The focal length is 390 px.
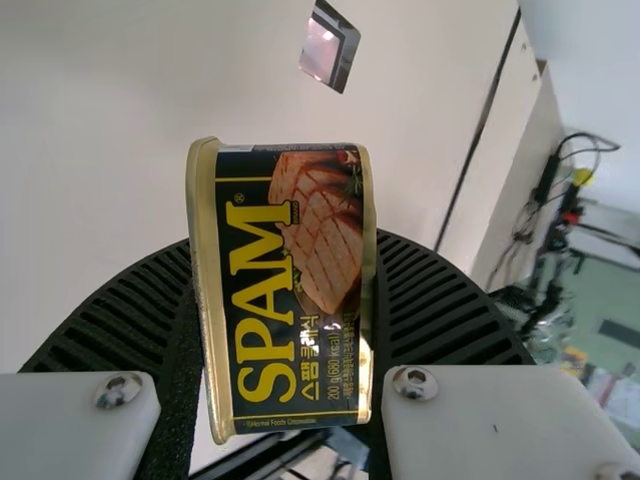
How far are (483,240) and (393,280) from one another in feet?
3.130

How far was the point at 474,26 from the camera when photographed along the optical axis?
0.476 metres

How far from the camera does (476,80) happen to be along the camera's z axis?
54.0cm

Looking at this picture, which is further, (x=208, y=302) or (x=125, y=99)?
(x=125, y=99)

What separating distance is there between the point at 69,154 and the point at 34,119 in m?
0.020

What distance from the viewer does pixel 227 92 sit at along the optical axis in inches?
9.45

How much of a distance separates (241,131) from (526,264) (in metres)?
1.742

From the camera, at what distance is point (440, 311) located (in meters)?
0.092

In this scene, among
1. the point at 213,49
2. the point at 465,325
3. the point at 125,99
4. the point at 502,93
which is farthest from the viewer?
the point at 502,93

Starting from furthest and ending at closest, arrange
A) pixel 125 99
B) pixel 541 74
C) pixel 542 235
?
pixel 542 235 → pixel 541 74 → pixel 125 99

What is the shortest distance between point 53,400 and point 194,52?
201 mm

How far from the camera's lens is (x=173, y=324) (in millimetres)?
91

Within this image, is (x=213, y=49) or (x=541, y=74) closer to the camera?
(x=213, y=49)

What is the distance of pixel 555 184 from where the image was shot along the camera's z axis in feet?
4.605

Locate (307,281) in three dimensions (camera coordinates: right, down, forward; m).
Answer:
(-0.003, 0.011, 0.104)

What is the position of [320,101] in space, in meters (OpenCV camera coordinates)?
(0.000, -0.109, 0.307)

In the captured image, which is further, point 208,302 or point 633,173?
point 633,173

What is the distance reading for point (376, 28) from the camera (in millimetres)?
329

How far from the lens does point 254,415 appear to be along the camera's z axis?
111 mm

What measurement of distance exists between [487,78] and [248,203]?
58.9 cm

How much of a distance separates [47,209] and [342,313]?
16.3cm

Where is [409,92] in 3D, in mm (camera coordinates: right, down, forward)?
(94, -155, 408)

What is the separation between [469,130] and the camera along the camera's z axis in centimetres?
58.7
